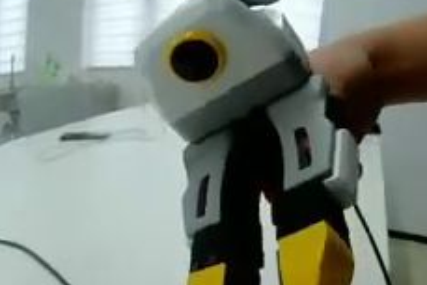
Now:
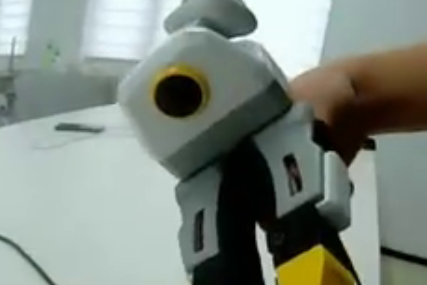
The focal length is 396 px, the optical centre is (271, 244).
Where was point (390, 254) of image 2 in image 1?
[399, 236]
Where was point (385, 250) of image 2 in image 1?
[393, 233]
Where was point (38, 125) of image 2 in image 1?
[44, 137]
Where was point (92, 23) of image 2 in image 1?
[89, 34]
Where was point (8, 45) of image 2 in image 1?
[7, 64]
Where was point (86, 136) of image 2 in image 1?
[92, 143]
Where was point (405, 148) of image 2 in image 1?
[412, 128]
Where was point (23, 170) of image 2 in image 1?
[31, 181]
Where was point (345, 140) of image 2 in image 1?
moved
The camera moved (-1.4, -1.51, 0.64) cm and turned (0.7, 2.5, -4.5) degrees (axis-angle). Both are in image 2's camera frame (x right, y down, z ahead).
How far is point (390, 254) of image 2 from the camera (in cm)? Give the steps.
In image 1: (399, 236)
Lens distortion: too large to triangulate
Depth: about 251.7 cm
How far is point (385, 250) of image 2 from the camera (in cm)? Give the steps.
In image 1: (393, 233)
Lens distortion: too large to triangulate
Depth: about 250.7 cm
